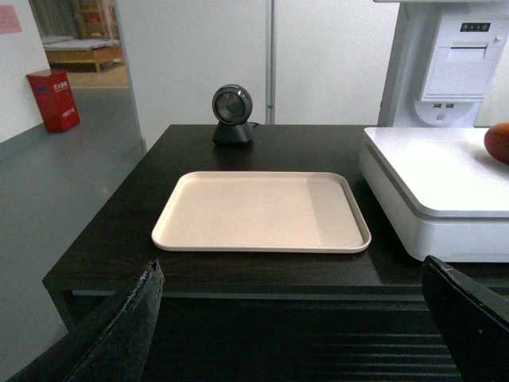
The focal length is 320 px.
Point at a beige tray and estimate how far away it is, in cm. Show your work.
Location: (223, 210)
Edge pixels: (163, 210), (360, 213)
Size in pixels = √((360 − 163)² + (213 − 210)²) = 197 px
Real size ≈ 30.3 cm
Distance = focal length × real size ÷ size in pixels = 320 × 30.3 ÷ 197 = 49.2 cm
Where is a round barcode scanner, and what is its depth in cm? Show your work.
Location: (232, 101)
Edge pixels: (231, 84), (233, 145)
Size in pixels = √((233 − 231)² + (145 − 84)²) = 61 px
Real size ≈ 13.6 cm
Distance = focal length × real size ÷ size in pixels = 320 × 13.6 ÷ 61 = 71.3 cm
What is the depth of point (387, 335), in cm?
40.1
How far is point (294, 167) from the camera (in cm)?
65.1
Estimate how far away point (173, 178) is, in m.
0.620
